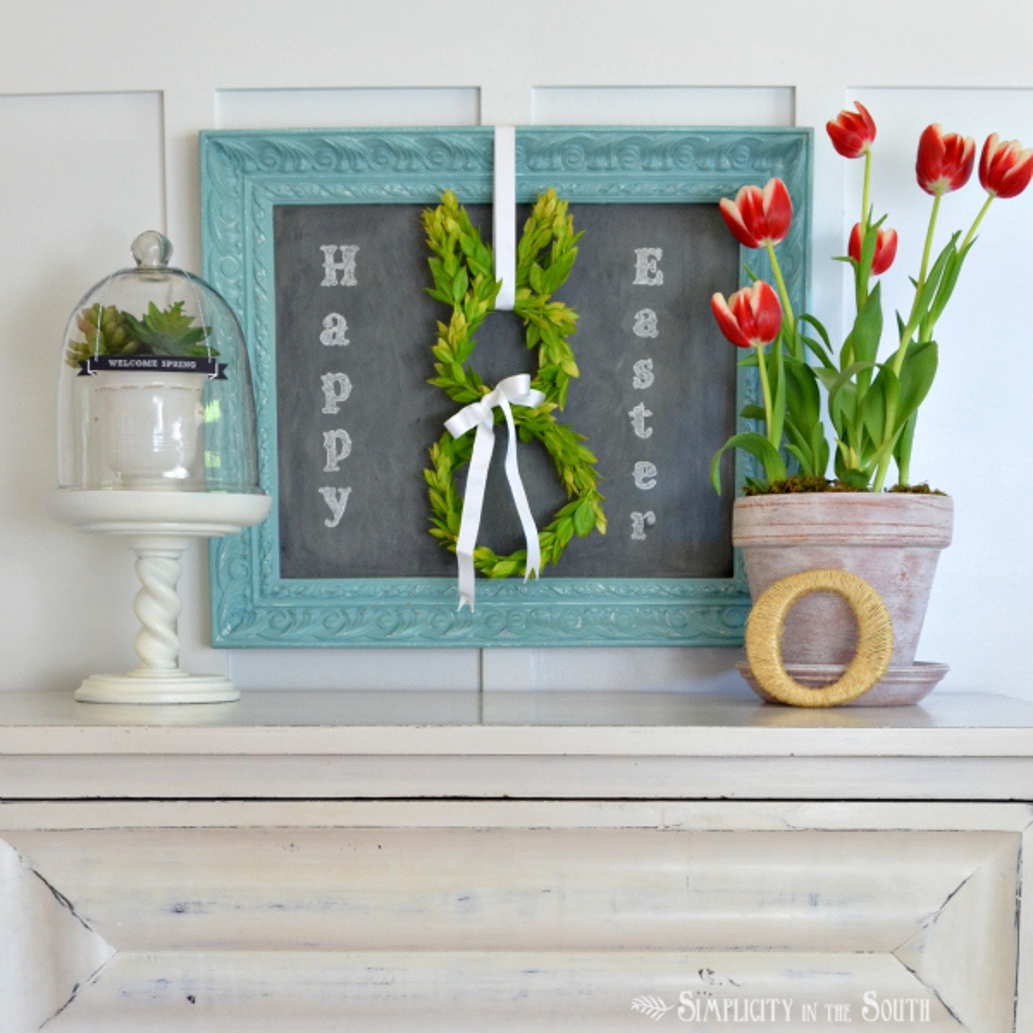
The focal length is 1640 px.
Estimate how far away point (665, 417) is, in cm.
164.1
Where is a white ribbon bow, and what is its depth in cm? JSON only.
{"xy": [479, 474], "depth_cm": 159.0}
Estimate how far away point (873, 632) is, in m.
1.417
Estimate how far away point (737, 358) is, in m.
1.636
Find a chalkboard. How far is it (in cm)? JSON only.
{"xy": [383, 408], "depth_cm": 164.5}
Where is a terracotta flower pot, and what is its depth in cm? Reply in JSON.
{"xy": [853, 548], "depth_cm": 146.7}
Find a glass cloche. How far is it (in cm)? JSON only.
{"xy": [155, 386], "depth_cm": 148.3}
